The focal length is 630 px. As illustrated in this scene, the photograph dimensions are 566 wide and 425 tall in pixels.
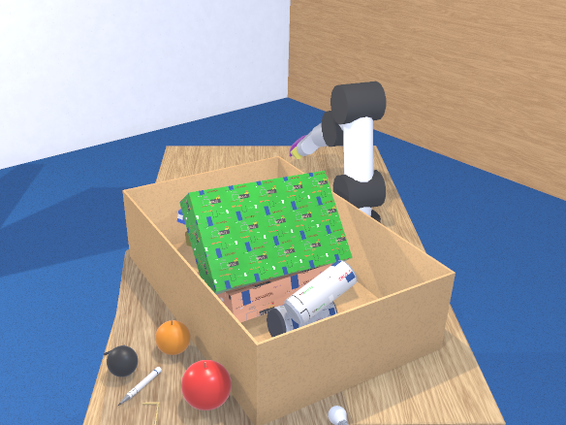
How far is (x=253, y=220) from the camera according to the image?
1.204 meters

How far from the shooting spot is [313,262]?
1236 mm

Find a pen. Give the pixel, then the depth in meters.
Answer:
(141, 384), 1.073 meters

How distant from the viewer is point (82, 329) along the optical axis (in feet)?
8.235

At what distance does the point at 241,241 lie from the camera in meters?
1.180

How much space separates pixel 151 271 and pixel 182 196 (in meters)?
0.215

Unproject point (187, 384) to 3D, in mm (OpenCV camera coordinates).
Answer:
(-154, 277, 1007)

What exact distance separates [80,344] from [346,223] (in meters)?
1.487

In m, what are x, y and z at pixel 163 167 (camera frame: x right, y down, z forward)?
(-0.364, -0.137, 1.916)

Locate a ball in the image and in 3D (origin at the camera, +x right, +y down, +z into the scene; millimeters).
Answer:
(122,361), at (-276, 256, 1073)

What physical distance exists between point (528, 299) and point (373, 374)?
1.895m

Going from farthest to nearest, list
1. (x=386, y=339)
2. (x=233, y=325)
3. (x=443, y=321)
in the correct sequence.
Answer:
(x=443, y=321), (x=386, y=339), (x=233, y=325)

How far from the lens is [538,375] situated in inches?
92.49

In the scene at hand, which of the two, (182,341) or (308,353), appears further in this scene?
(182,341)

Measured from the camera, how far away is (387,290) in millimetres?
1296

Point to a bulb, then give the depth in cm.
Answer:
[339,419], 99.8 cm

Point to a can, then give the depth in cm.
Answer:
(320, 291), 111.2 cm

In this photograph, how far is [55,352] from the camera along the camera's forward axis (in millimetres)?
2381

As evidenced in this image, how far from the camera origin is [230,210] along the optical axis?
118.8 cm

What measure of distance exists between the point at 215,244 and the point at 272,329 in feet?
0.624
